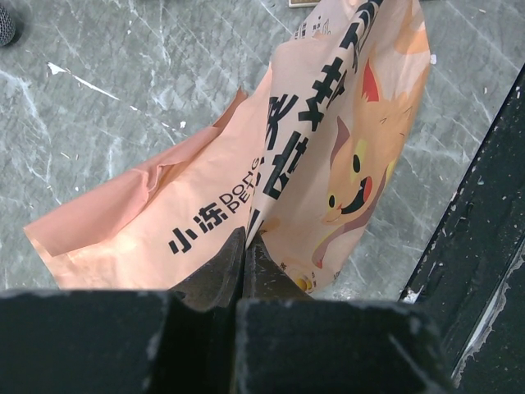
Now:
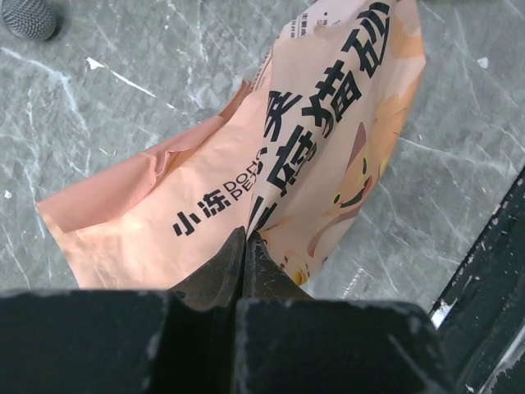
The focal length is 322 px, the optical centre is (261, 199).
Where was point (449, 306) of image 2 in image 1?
[416, 294]
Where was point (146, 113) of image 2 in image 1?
[109, 116]
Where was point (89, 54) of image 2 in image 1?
[50, 59]
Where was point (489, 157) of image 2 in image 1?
[443, 146]
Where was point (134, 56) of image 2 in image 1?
[96, 60]
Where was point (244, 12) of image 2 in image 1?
[206, 17]
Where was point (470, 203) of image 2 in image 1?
[429, 192]
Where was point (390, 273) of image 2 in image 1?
[357, 265]
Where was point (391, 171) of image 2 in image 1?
hidden
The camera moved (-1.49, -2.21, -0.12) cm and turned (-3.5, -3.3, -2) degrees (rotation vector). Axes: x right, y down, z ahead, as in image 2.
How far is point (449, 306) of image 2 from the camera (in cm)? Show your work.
Match in image 1: (416, 294)
Lens distortion: small
Corrected for the turn = (416, 294) rotated by (3.5, 3.3, 2) degrees = (434, 281)
Parallax in y = 281 − 306 = -25 px
Pixels from centre = 281 − 199 = 82 px
Depth = (focal length × move down − pixels from centre × move ahead) / parallax = (322 × (-2.21) − 82 × (-0.12)) / (-25) = (-711.62 − (-9.84)) / (-25) = -701.78 / (-25) = 28.1 cm
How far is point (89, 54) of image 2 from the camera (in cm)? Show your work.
Match in image 1: (50, 59)
Lens distortion: small
Corrected for the turn = (50, 59) rotated by (3.5, 3.3, 2) degrees = (75, 33)
Parallax in y = 33 − 54 = -21 px
Pixels from centre = 33 − 199 = -166 px
Depth = (focal length × move down − pixels from centre × move ahead) / parallax = (322 × (-2.21) − (-166) × (-0.12)) / (-21) = (-711.62 − 19.92) / (-21) = -731.54 / (-21) = 34.8 cm
